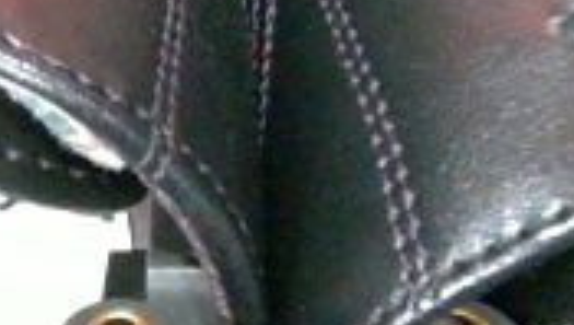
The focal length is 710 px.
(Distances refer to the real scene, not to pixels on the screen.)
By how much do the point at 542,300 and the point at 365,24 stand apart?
1.47 inches

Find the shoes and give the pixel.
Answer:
[264, 96]

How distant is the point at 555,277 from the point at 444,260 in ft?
0.045

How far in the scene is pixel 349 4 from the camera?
0.092 metres

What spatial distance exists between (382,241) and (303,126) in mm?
21

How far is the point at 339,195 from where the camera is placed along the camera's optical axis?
0.083 meters

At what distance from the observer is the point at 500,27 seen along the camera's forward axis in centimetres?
8.2

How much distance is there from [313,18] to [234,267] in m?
0.037

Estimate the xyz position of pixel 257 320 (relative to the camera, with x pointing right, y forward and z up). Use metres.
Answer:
(-0.004, 0.082, -0.018)

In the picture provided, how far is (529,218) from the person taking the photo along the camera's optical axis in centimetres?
7.2

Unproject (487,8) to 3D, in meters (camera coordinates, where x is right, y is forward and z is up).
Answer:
(0.022, 0.084, 0.017)

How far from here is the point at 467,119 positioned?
79 mm

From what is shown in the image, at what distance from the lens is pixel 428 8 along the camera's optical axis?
86 millimetres

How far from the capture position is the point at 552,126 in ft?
0.248

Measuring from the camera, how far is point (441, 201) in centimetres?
7.6
